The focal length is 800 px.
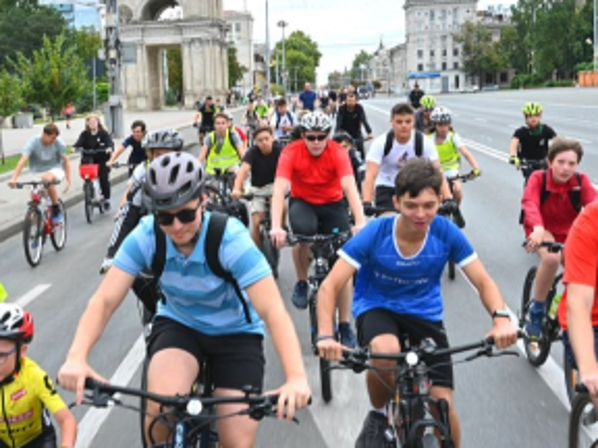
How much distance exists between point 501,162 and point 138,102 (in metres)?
55.4

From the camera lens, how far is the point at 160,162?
3.26 metres

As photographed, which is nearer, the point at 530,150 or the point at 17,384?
the point at 17,384

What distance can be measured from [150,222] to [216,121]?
8.04 m

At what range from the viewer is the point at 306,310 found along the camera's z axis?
8024 millimetres

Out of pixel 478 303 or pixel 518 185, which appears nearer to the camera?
pixel 478 303

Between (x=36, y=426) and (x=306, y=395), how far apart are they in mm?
1244

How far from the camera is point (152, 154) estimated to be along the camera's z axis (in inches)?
290

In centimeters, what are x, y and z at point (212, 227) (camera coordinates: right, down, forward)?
(-37, 1, 340)

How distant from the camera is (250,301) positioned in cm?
350

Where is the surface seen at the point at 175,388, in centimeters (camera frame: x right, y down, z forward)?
(-52, 69, 337)

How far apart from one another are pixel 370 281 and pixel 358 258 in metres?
0.19

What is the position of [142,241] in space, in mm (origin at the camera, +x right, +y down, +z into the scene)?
(-682, 76, 3426)

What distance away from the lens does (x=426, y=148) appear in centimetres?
808

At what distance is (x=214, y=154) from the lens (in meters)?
11.8

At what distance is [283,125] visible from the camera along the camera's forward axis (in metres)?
16.8

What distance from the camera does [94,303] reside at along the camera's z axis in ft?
11.0

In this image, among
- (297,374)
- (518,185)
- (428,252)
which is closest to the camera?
(297,374)

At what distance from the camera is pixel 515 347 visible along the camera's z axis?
267 inches

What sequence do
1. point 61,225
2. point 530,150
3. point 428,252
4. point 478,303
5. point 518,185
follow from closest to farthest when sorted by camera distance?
point 428,252, point 478,303, point 530,150, point 61,225, point 518,185

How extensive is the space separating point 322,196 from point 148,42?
241ft

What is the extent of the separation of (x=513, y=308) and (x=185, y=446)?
558 centimetres

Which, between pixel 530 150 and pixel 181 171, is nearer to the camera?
pixel 181 171
